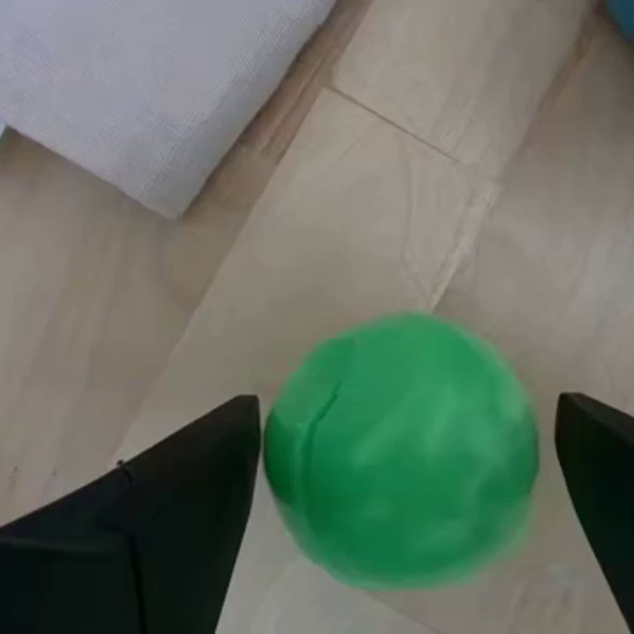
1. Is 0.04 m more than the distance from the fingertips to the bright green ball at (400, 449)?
Yes
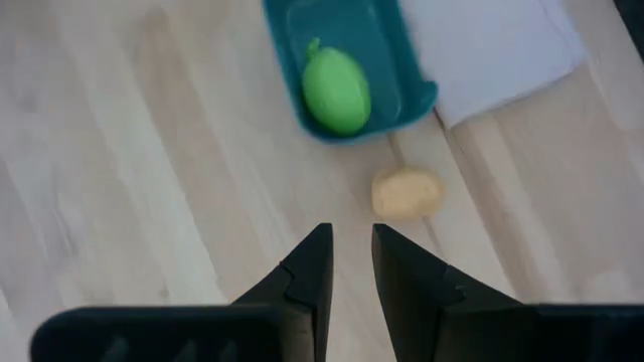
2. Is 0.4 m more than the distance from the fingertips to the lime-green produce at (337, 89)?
Yes
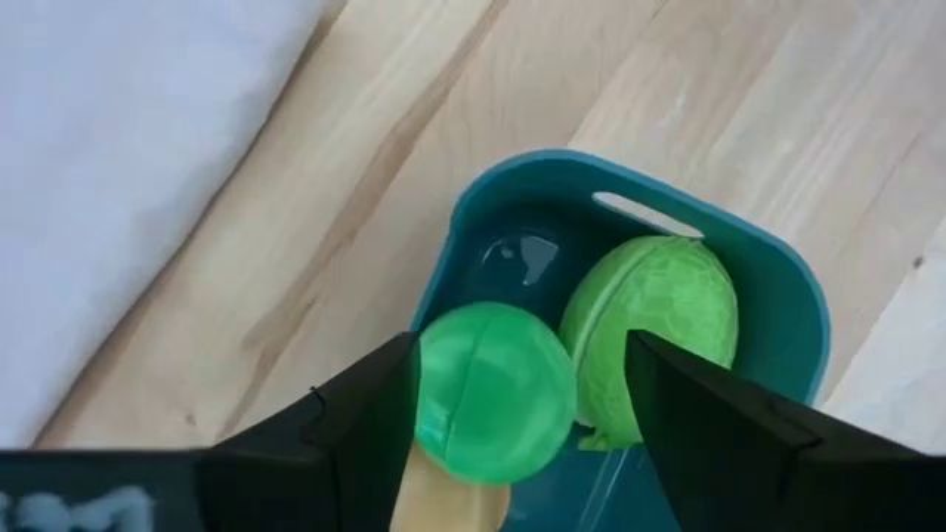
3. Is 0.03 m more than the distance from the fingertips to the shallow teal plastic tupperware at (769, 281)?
No
